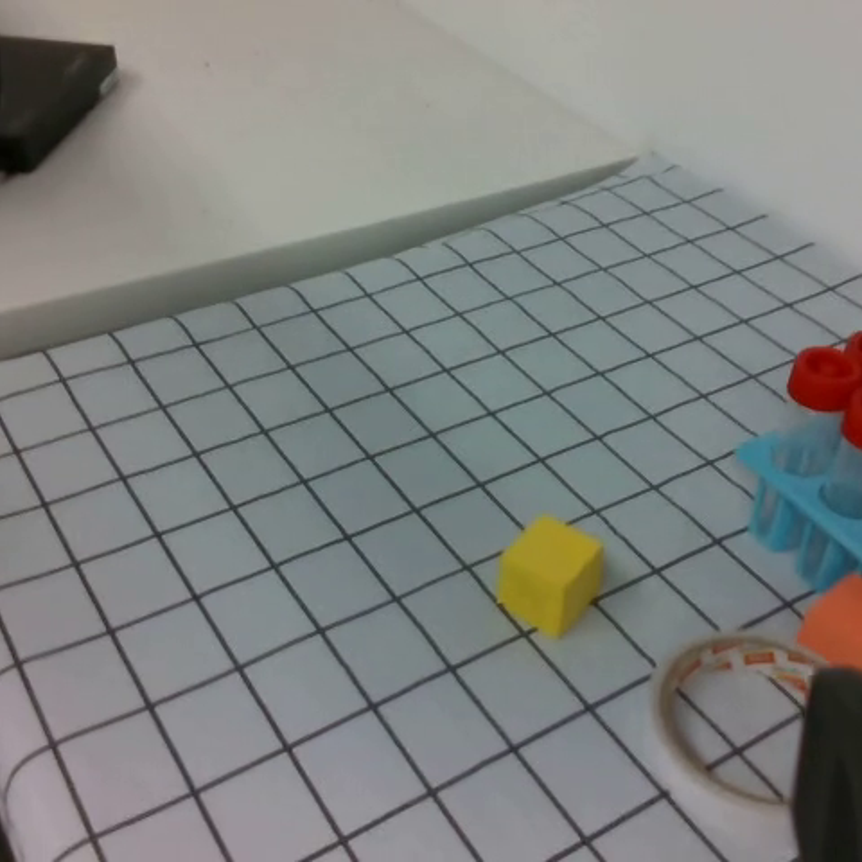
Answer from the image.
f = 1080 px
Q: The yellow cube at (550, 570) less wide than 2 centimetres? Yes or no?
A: no
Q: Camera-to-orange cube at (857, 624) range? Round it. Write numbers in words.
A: forty-two centimetres
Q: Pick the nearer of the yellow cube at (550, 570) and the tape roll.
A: the tape roll
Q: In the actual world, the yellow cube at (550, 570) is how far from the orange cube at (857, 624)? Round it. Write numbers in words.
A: twelve centimetres
